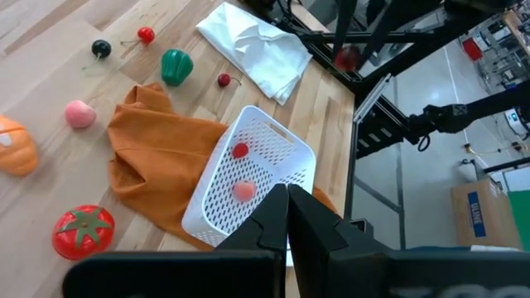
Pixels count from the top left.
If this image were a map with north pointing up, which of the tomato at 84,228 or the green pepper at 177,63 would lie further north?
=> The green pepper
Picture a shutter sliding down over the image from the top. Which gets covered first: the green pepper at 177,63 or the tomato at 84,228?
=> The green pepper
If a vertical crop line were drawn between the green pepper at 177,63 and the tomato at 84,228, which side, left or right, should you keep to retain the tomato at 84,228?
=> Left
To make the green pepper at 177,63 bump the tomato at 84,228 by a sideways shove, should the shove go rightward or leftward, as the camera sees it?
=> Leftward
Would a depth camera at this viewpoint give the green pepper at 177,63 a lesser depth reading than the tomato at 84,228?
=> No
